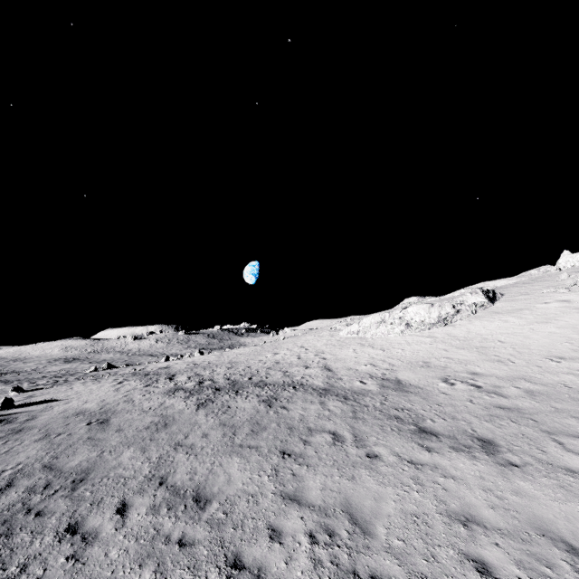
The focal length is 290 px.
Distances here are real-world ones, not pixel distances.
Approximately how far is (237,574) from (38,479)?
742cm

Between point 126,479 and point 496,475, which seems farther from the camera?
point 126,479

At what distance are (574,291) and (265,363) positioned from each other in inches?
1060

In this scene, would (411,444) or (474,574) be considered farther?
(411,444)

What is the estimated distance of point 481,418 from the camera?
11.3 m

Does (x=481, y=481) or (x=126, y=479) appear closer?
(x=481, y=481)

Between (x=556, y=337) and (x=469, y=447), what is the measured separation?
1382 centimetres

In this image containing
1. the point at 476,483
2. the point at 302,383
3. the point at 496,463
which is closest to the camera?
the point at 476,483

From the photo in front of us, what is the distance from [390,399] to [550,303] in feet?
62.5

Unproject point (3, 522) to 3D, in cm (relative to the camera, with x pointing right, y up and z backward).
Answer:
(-702, -571, -710)

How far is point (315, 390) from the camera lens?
1659 centimetres

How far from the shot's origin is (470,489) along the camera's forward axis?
7602 mm

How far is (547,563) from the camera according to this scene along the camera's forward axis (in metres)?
5.55

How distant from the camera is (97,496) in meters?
8.05

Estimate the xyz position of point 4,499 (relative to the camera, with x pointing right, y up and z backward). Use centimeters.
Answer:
(-784, -578, -795)

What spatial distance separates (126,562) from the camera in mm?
5945

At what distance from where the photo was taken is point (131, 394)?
19297mm

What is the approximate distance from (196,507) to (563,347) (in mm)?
20377

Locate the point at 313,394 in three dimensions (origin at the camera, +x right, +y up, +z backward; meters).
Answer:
(1.31, -5.75, -15.79)

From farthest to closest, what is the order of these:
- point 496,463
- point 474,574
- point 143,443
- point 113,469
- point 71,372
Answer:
point 71,372 → point 143,443 → point 113,469 → point 496,463 → point 474,574

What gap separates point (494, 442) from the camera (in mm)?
9656

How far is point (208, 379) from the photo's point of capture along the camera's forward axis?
22.8m

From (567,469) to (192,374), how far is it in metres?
25.2
